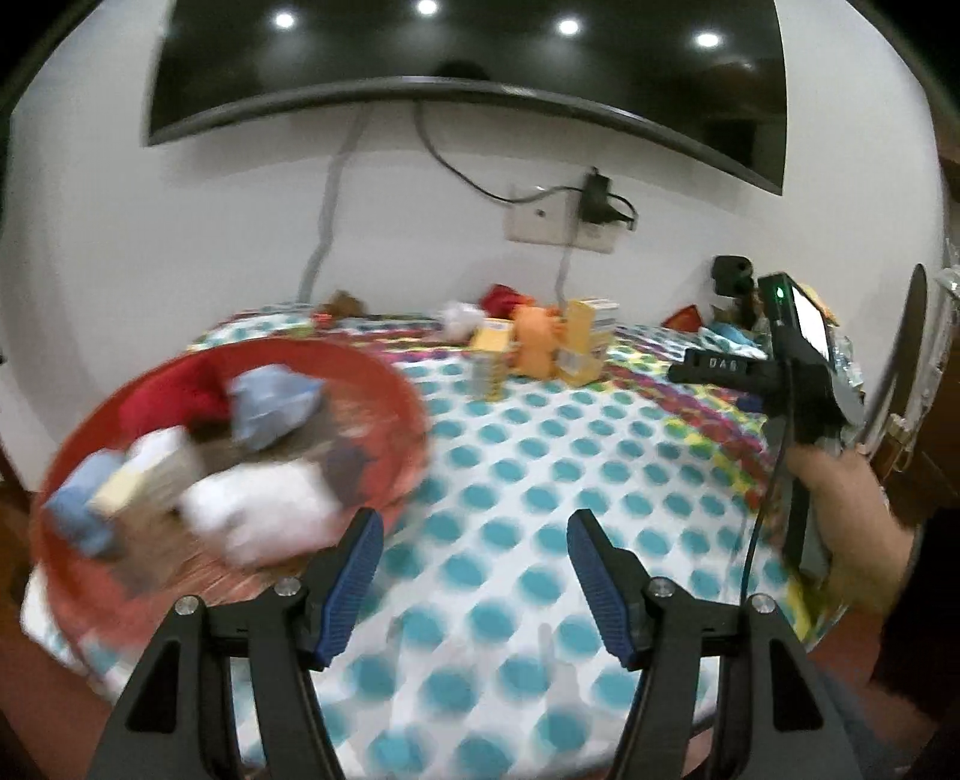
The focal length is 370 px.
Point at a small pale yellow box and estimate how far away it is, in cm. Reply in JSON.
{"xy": [491, 345], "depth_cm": 31.4}
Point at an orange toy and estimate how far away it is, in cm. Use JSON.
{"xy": [538, 329], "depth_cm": 34.3}
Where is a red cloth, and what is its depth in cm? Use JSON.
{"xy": [188, 393], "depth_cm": 22.6}
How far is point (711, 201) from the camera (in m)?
0.459
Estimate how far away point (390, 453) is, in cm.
25.8
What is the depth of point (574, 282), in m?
0.529
